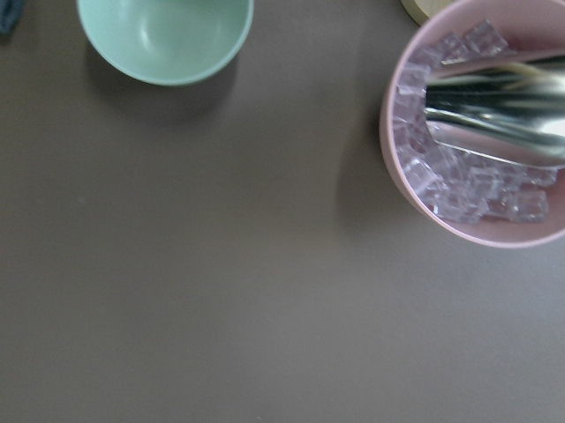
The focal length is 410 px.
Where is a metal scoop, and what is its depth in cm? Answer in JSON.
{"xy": [497, 107], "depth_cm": 30.4}
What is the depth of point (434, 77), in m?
0.32
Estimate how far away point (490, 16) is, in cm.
32.7
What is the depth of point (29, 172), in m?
0.36
